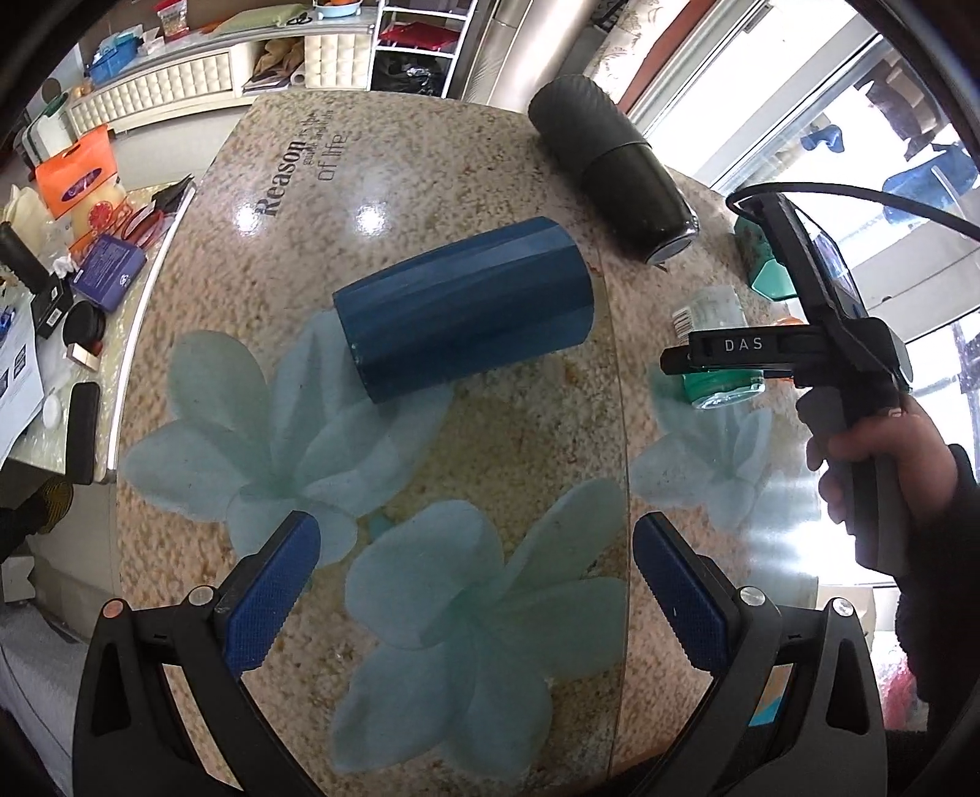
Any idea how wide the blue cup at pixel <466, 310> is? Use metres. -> About 0.06 m across.
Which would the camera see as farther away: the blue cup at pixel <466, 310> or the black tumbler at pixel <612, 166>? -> It's the black tumbler.
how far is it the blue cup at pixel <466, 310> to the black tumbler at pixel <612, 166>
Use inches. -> I get 7 in.
